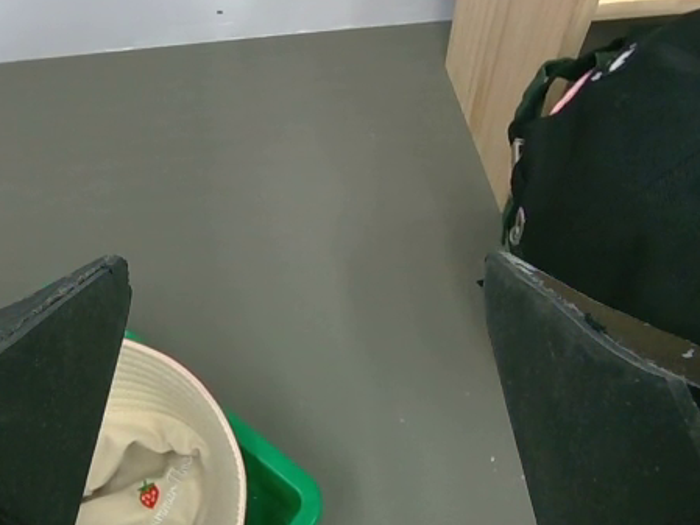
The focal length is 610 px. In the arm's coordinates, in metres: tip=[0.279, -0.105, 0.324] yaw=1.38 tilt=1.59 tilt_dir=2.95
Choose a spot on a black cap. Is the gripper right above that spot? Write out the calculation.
Black cap: pixel (650, 203)
Going straight down, the gripper lands at: (317, 517)
Gap right in the picture ~ 0.145 m
Gap up in the picture ~ 0.082 m
Picture right, in the arm's axes = (cos(yaw), sin(yaw)) = (cos(1.38), sin(1.38)) = (0.190, 0.982)
Picture up, in the arm's axes = (-sin(yaw), cos(yaw)) = (-0.982, 0.190)
Move = gap right * picture right + gap up * picture up = 0.145 * (0.190, 0.982) + 0.082 * (-0.982, 0.190) = (-0.053, 0.158) m
New position = tip + move = (0.279, -0.105) + (-0.053, 0.158) = (0.226, 0.053) m
Distance to move = sqrt((-0.053)**2 + 0.158**2) = 0.167 m
Lined up (within 0.02 m)? 0.167 >= 0.02, so no
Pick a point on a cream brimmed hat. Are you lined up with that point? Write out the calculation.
Cream brimmed hat: pixel (164, 493)
Going straight down, the gripper lands at: (317, 517)
Gap right in the picture ~ -0.097 m
Gap up in the picture ~ 0.022 m
Picture right, in the arm's axes = (cos(yaw), sin(yaw)) = (cos(1.38), sin(1.38)) = (0.190, 0.982)
Picture up, in the arm's axes = (-sin(yaw), cos(yaw)) = (-0.982, 0.190)
Move = gap right * picture right + gap up * picture up = -0.097 * (0.190, 0.982) + 0.022 * (-0.982, 0.190) = (-0.040, -0.091) m
New position = tip + move = (0.279, -0.105) + (-0.040, -0.091) = (0.239, -0.196) m
Distance to move = sqrt((-0.040)**2 + (-0.091)**2) = 0.099 m
Lined up (within 0.02 m)? 0.099 >= 0.02, so no
